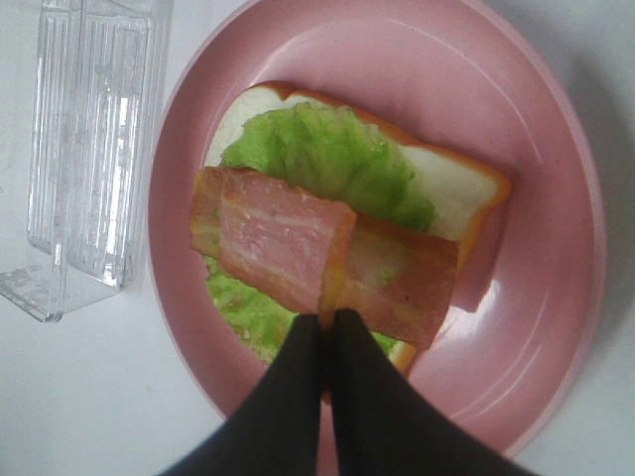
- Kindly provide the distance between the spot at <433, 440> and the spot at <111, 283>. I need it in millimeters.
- 297 mm
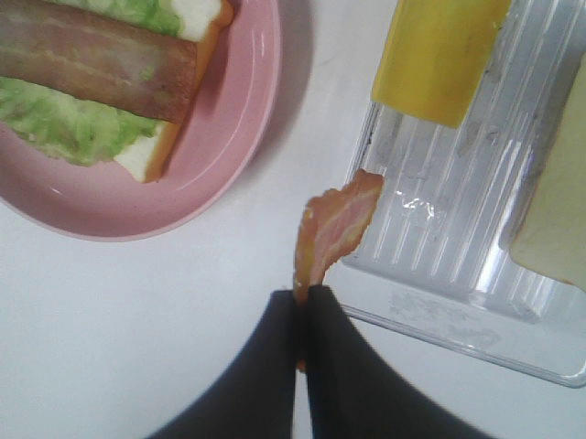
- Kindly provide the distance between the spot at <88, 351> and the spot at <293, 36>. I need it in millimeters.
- 245 mm
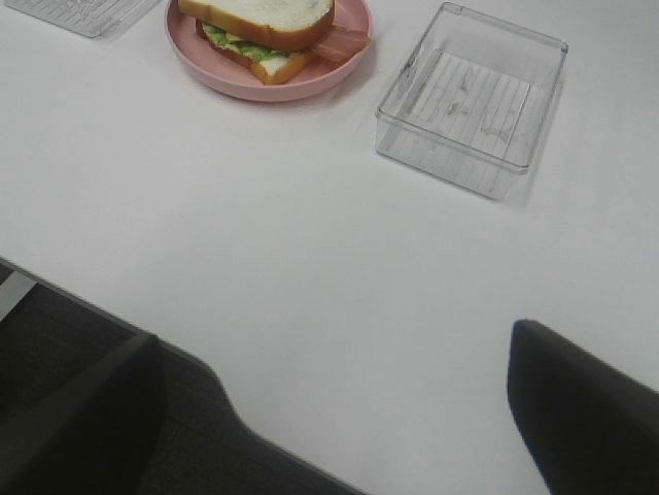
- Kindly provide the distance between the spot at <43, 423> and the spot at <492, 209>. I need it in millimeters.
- 409 mm
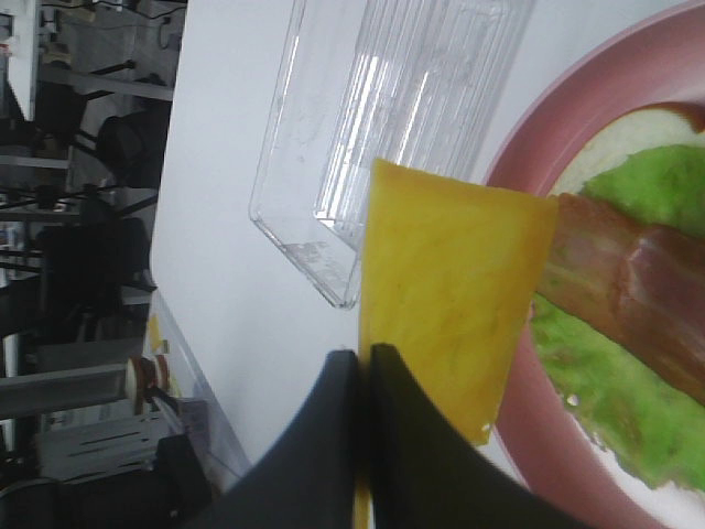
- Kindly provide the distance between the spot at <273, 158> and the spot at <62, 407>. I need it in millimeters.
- 1426 mm
